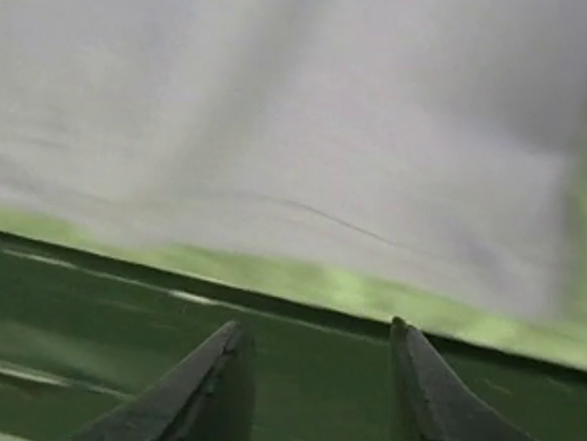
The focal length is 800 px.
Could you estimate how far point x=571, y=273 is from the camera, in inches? 8.6 inches
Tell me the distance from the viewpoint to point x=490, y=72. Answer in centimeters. 18.8 centimeters
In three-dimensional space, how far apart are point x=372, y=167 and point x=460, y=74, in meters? 0.038 meters
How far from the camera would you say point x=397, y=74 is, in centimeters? 19.7 centimeters
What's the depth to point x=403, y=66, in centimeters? 19.5 centimeters
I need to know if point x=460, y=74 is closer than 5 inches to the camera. No
